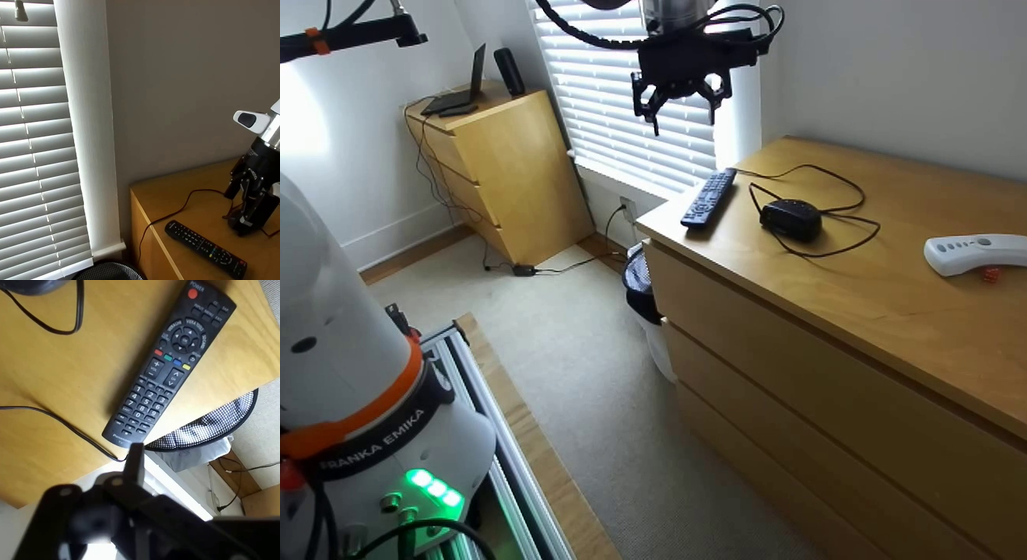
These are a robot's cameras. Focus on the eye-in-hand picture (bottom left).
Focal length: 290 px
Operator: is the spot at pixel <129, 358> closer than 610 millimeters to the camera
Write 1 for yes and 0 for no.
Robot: 1
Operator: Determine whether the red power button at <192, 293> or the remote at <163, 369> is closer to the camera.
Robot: red power button
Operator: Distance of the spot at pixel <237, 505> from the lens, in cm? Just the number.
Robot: 151.3
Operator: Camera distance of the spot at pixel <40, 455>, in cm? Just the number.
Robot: 41.2
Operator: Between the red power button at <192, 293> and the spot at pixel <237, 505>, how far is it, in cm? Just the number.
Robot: 147.2
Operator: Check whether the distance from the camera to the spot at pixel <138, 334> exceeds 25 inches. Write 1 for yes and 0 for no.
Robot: 0
